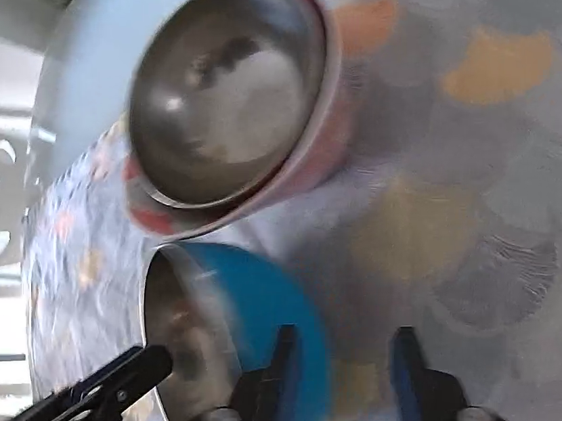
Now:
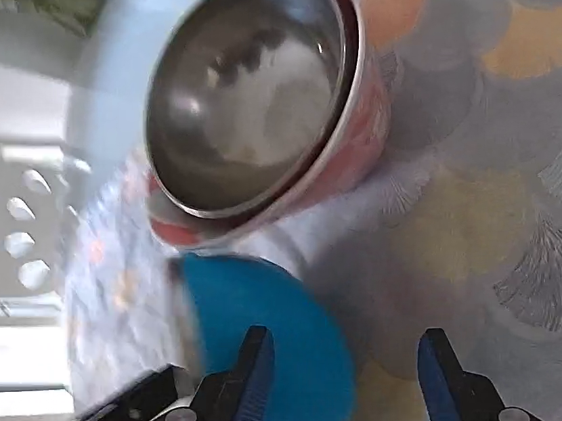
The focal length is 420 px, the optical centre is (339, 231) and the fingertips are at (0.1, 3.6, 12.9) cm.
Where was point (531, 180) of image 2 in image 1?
[476, 197]
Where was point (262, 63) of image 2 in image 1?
[239, 68]
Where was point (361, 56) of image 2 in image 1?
[331, 71]
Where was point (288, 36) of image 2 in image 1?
[264, 44]
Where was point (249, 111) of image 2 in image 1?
[224, 111]
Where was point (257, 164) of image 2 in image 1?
[228, 161]
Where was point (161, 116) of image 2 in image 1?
[143, 108]
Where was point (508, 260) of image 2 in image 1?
[449, 265]
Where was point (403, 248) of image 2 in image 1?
[357, 246]
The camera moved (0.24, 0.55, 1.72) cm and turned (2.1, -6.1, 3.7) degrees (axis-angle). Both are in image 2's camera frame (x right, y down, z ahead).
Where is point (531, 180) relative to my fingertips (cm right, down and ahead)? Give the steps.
Match in image 1: (476, 197)
Lens distortion: too large to triangulate
Depth by eye ≈ 13.1 cm
Right of the camera ≈ 6.5 cm
Down from the camera ≈ -1.7 cm
From the fingertips = (right, down, depth) - fingertips = (6.5, -1.7, 13.1) - (0.1, 3.6, 12.9) = (6.4, -5.3, 0.2) cm
Between the fingers? no
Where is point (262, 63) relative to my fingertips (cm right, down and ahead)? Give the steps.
Match in image 1: (239, 68)
Lens distortion: too large to triangulate
Depth by eye ≈ 19.2 cm
Right of the camera ≈ -3.8 cm
Down from the camera ≈ -8.2 cm
From the fingertips = (right, down, depth) - fingertips = (-3.8, -8.2, 19.2) - (0.1, 3.6, 12.9) = (-3.9, -11.8, 6.3) cm
Between the fingers? no
